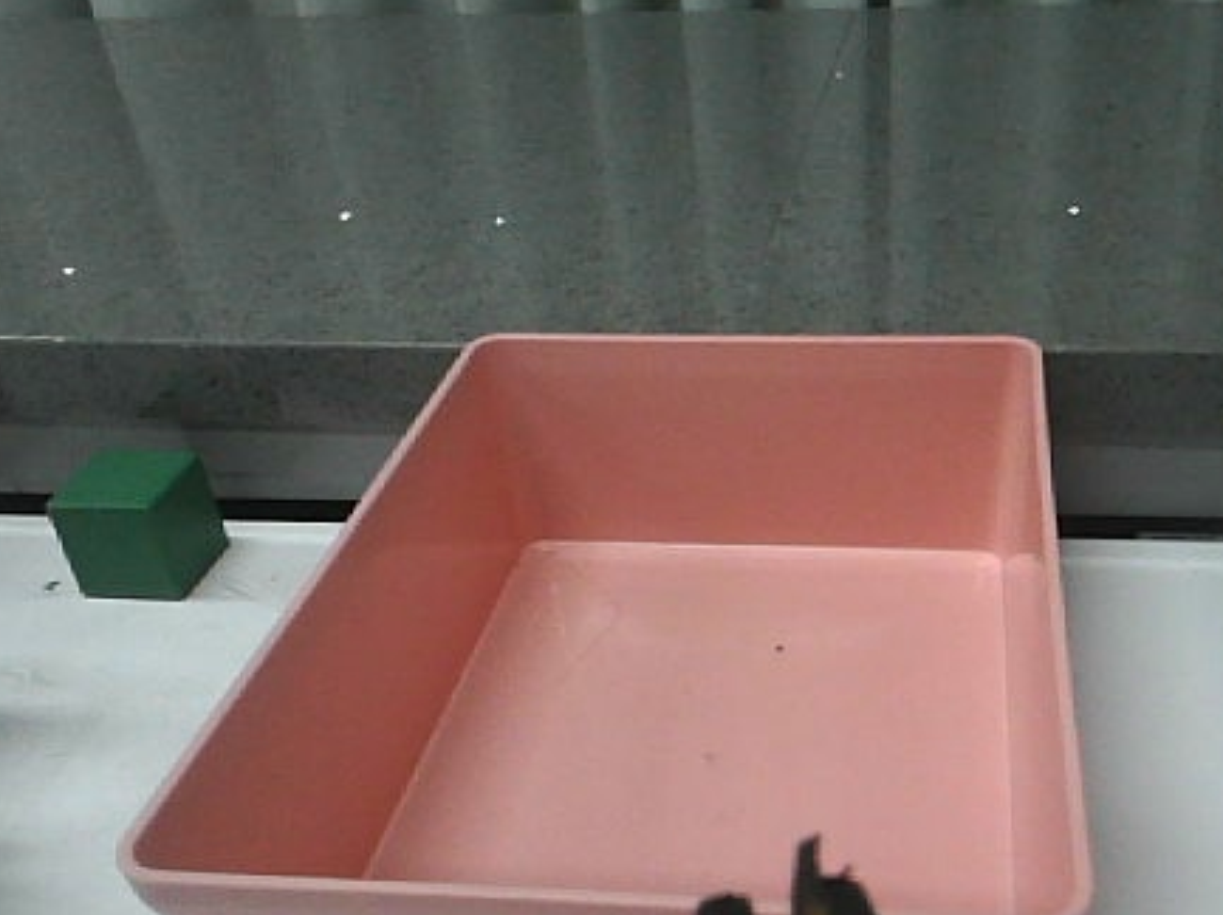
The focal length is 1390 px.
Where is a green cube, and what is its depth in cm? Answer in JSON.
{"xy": [136, 521], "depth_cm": 60.8}
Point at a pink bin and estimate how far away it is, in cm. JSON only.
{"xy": [670, 608], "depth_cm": 60.2}
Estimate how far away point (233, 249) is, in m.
0.71
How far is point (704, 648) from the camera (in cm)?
57.9
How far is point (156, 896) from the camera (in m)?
0.35
